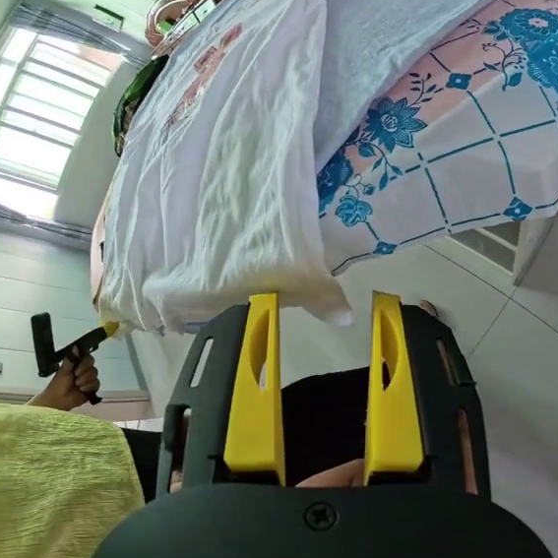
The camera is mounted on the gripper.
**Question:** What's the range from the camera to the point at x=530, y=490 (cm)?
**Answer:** The depth is 39 centimeters.

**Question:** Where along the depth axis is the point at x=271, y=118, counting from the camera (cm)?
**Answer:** The depth is 18 centimeters.

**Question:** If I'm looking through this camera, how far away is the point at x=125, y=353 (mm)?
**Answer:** 2605 millimeters.

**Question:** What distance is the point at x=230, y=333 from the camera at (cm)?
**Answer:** The camera is 10 centimeters from the point at x=230, y=333.

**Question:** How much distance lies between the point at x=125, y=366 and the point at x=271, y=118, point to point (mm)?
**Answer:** ~2923 millimeters

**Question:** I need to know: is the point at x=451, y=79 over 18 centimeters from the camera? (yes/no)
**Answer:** no

